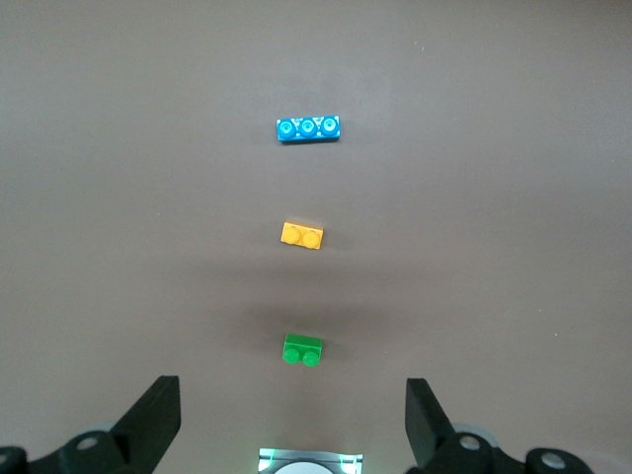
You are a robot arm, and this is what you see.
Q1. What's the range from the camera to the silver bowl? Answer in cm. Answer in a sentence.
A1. I can't answer that: there isn't a silver bowl in the photo.

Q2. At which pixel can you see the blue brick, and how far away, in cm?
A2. (308, 129), 56.7 cm

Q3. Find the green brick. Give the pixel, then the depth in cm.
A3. (302, 351), 63.3 cm

